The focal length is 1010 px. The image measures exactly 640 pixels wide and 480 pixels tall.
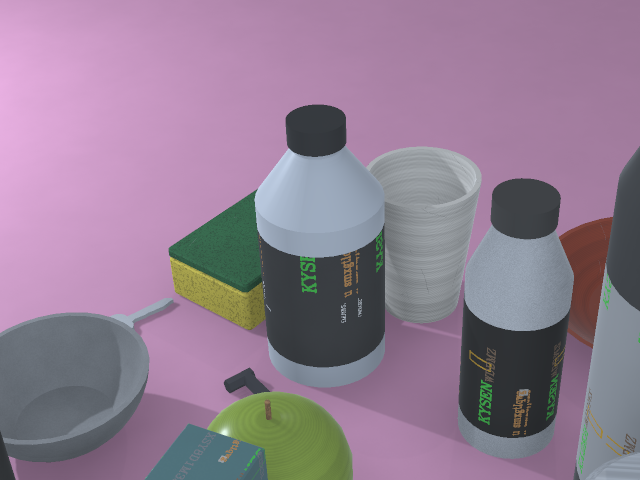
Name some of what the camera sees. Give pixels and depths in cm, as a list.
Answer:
- bowl (68,384): 56.2 cm

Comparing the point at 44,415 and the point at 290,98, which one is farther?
the point at 290,98

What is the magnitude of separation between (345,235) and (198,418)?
13.2 centimetres

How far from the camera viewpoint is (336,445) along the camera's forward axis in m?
0.449

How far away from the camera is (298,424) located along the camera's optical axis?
0.446 m

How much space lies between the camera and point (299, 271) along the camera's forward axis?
0.515 m

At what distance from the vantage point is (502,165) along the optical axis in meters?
0.742

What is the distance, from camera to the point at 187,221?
2.293ft

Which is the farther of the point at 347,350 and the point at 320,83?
the point at 320,83

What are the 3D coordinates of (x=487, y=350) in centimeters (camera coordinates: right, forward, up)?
(7.9, 47.6, -5.2)

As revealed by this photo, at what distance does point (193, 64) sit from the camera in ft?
2.968

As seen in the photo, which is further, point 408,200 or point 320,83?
point 320,83

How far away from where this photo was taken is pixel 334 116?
501 millimetres

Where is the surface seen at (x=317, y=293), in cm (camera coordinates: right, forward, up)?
(-0.1, 52.1, -2.8)

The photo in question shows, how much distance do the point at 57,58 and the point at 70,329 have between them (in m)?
0.435

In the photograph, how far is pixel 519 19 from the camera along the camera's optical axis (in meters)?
0.956

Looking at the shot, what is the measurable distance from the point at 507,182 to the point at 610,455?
12.8 centimetres

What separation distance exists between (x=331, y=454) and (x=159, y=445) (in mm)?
123
